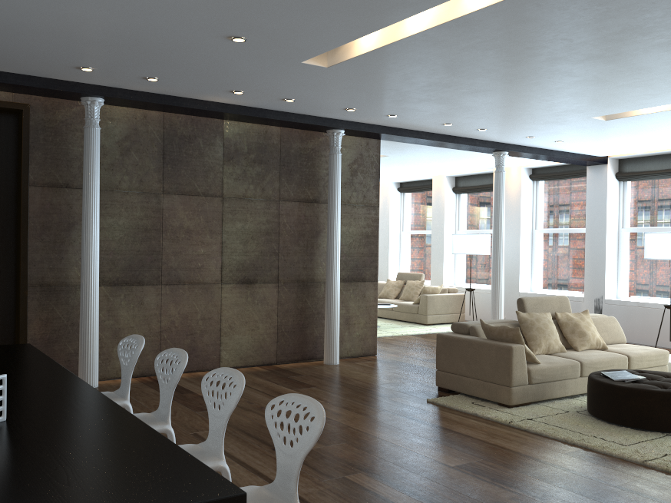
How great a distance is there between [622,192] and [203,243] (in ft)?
24.0

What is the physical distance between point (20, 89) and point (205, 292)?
2.85 m

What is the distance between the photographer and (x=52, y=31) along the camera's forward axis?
4979 millimetres

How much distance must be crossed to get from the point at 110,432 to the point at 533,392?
15.3 feet

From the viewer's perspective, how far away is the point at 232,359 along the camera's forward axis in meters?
7.97

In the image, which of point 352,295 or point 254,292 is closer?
point 254,292

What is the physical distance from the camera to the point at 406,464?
457 centimetres

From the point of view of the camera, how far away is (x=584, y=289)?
11.6 meters

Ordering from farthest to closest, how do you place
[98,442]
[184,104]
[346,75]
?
1. [184,104]
2. [346,75]
3. [98,442]

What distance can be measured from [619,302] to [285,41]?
8078mm

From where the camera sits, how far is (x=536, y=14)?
14.7 ft

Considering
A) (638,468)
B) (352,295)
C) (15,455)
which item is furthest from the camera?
(352,295)

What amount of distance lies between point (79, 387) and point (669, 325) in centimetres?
944

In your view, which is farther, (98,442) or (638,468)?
(638,468)

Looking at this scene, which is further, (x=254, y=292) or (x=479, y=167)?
(x=479, y=167)

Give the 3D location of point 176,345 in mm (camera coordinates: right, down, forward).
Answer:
(-1780, 1046, 7576)

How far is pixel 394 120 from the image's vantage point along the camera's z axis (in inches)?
326

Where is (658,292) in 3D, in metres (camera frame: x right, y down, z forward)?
(5.11, 0.64, 10.86)

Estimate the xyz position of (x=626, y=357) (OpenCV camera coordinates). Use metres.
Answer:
(3.02, 1.10, 7.14)

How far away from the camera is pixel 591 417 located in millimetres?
5917

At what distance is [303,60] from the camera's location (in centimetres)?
565

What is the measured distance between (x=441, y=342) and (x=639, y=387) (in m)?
1.96

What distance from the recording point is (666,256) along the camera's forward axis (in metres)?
9.14
